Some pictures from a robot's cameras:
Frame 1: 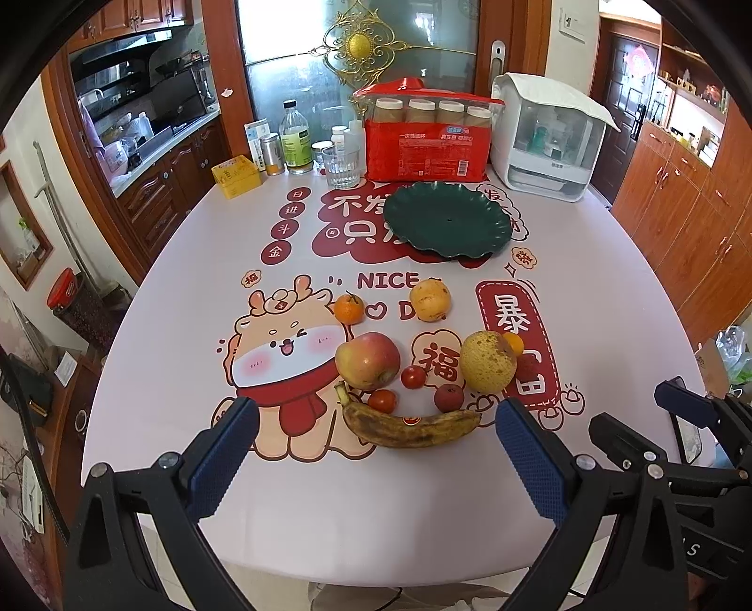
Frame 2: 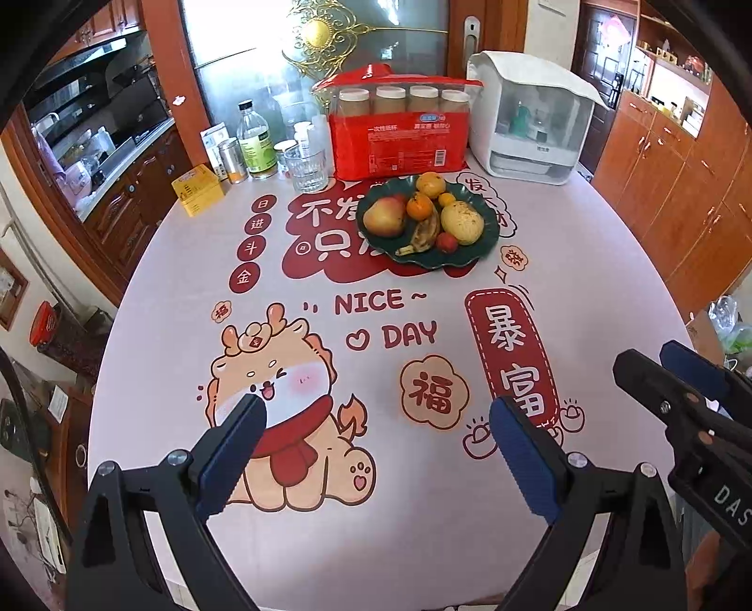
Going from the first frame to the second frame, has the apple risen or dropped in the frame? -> risen
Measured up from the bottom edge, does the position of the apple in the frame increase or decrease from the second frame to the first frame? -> decrease
